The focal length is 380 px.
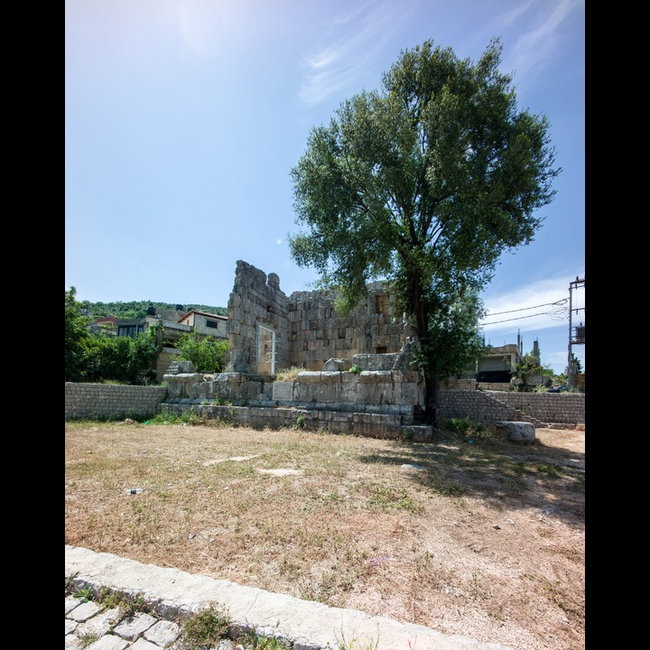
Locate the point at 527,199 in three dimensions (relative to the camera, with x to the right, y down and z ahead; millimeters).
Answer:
(5739, -3541, 10695)

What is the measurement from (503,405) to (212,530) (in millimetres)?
14957

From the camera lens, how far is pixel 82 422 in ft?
41.5

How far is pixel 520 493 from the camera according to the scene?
547 cm

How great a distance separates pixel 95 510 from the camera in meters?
4.38

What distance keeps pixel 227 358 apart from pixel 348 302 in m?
5.21

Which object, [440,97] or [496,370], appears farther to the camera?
[496,370]

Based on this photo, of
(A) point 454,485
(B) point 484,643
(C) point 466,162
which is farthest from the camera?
(C) point 466,162

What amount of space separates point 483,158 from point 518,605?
9944 millimetres

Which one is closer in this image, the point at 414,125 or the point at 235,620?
the point at 235,620

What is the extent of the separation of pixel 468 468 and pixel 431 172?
726 cm

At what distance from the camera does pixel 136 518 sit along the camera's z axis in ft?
13.6

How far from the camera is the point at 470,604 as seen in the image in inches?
106

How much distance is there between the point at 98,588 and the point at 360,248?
9.38m

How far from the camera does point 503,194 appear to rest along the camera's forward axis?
31.3 ft

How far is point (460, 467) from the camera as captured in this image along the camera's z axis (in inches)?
274

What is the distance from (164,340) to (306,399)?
1348cm

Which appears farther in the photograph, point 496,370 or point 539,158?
point 496,370

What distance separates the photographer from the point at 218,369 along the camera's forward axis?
17.0 m

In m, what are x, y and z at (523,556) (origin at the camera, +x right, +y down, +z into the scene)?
(1.81, 2.12, 3.46)

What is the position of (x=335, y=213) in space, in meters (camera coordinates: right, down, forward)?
(0.31, -3.38, 11.45)

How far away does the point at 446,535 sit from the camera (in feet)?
12.6

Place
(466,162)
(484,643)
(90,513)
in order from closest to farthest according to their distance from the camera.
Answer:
(484,643) → (90,513) → (466,162)
